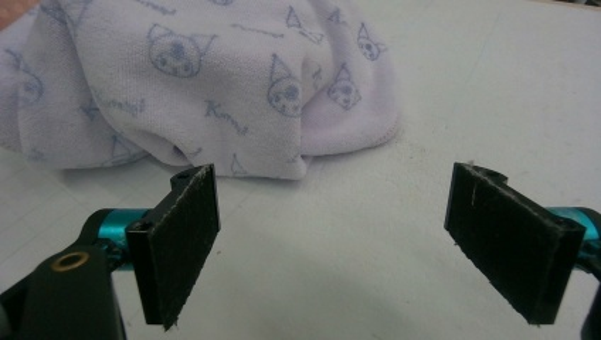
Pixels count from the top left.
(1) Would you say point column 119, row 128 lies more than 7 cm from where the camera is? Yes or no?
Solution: yes
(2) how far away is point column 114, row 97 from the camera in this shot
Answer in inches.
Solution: The depth is 6.1 in.
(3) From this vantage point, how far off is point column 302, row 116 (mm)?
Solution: About 192 mm from the camera.
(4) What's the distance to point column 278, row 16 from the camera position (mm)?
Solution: 169 mm from the camera.
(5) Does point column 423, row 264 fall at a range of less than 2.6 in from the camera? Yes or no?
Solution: no
